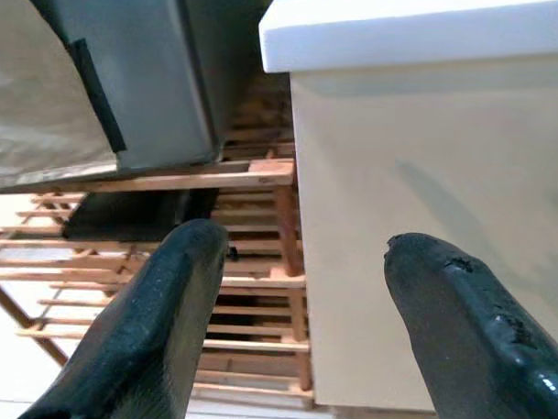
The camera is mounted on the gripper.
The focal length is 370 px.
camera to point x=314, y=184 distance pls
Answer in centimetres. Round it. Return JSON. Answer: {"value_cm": 40}
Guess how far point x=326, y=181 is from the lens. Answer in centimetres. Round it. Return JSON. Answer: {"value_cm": 39}
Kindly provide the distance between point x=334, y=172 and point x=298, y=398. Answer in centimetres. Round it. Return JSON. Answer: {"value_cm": 65}
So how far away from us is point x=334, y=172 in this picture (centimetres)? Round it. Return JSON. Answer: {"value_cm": 38}
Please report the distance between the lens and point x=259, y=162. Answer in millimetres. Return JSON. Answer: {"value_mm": 461}
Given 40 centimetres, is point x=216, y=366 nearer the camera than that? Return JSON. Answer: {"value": false}
